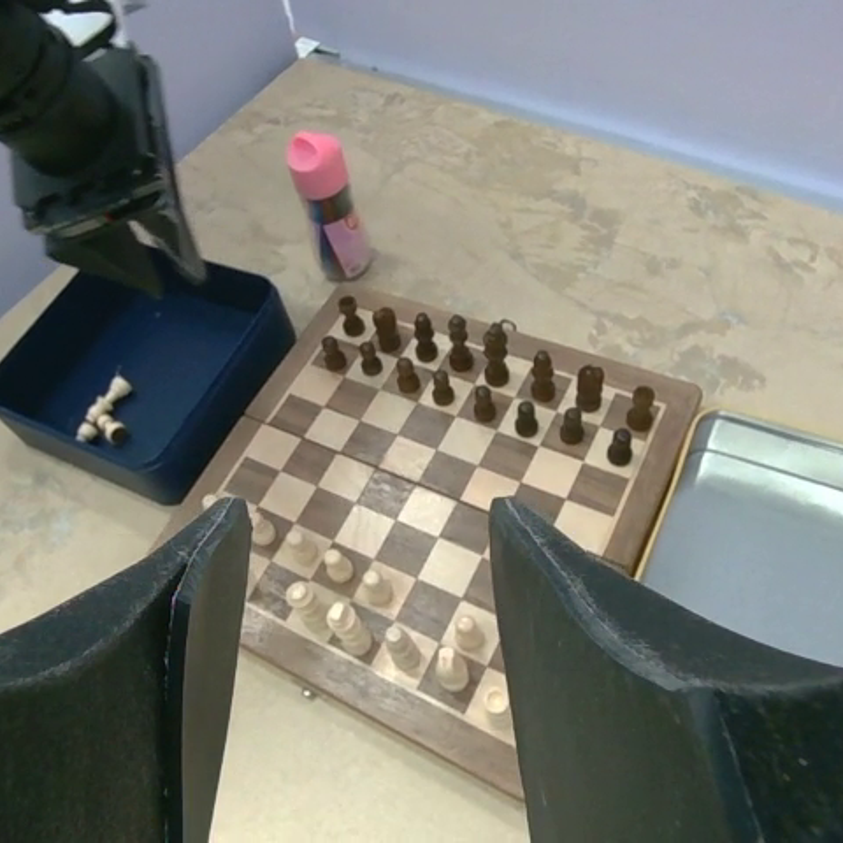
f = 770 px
How far past the fingertips, in the pointing direction, is the dark blue flat tray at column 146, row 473?
A: 8.8 in B: 6.1 in
A
Tell the distance of the fingers tips to the checked wooden chessboard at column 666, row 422.
A: 52.9 in B: 97.3 in C: 28.8 in D: 15.7 in
D
Does aligning the hand with the dark blue flat tray involve moving right?
A: Yes B: No
B
